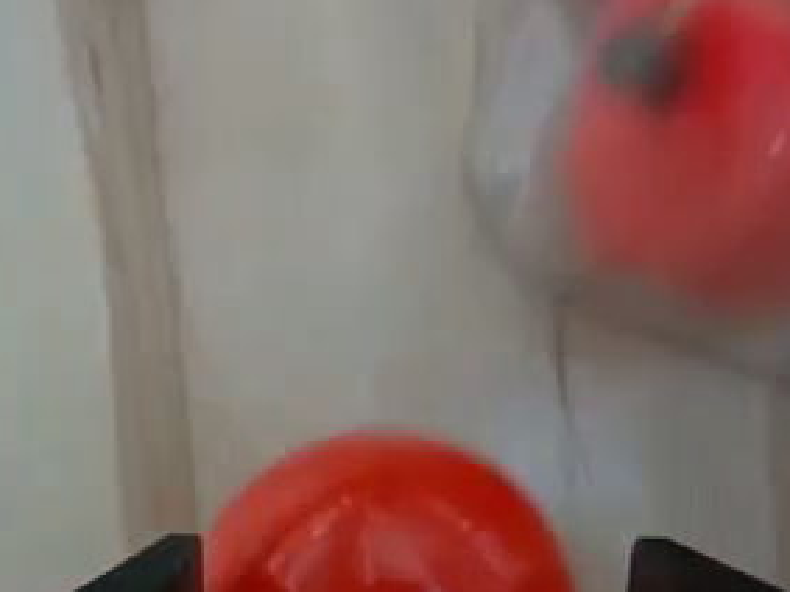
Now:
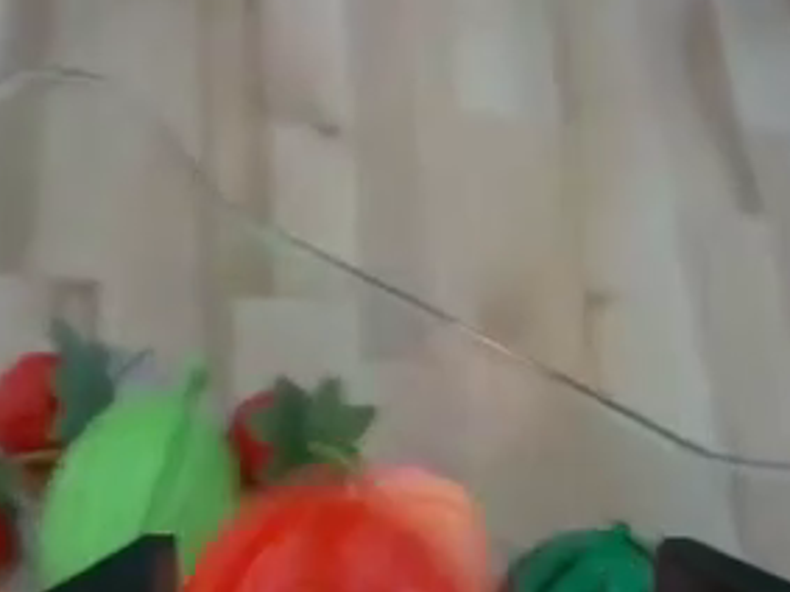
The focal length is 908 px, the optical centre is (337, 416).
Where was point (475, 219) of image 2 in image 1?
out of view
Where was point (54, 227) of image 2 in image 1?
out of view
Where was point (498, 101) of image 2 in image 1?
out of view
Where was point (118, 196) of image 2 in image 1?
out of view
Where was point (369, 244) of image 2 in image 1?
out of view
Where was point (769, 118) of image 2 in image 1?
out of view
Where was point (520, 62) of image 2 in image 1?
out of view
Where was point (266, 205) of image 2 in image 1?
out of view
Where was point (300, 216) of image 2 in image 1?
out of view
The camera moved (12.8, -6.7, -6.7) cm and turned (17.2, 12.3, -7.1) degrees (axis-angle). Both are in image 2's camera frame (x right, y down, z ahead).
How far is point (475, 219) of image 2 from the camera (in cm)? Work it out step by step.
In image 1: out of view, so can't triangulate
Estimated depth: about 34.4 cm
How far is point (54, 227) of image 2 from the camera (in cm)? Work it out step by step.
In image 1: out of view, so can't triangulate
Estimated depth: about 30.1 cm
